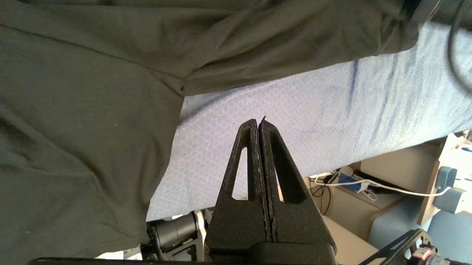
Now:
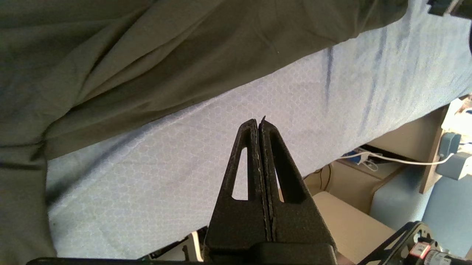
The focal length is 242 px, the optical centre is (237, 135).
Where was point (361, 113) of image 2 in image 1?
[374, 122]
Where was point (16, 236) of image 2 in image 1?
[149, 144]
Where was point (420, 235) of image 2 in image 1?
[422, 241]
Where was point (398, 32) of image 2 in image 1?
[407, 60]
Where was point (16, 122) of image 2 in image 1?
[173, 62]
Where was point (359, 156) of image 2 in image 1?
[359, 183]
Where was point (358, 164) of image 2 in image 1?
[358, 192]
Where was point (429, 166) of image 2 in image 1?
[427, 198]
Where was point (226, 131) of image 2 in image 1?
[277, 110]
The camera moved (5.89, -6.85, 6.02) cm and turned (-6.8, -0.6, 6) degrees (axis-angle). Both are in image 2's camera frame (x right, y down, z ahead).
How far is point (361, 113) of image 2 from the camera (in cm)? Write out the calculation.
Match in image 1: (374, 122)
Lens distortion: small
Without the rotation = (374, 122) rotated by (6.8, 0.6, -6) degrees = (376, 78)
Shift in y = 78 - 113 = -35 px
Pixels from centre = 78 - 135 = -57 px
Depth = (focal length * move down - pixels from centre * move ahead) / shift = (242 * (-6.85) - (-57) * 6.02) / (-35) = (-1657.7 - (-343.14)) / (-35) = -1314.56 / (-35) = 37.6 cm
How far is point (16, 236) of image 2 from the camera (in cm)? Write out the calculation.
Match in image 1: (149, 144)
Lens distortion: small
Without the rotation = (149, 144) rotated by (6.8, 0.6, -6) degrees = (152, 124)
Shift in x = 152 - 16 = 136 px
Pixels from centre = 152 - 237 = -85 px
Depth = (focal length * move right - pixels from centre * move ahead) / shift = (242 * 5.89 - (-85) * 6.02) / 136 = (1425.38 - (-511.7)) / 136 = 1937.08 / 136 = 14.2 cm
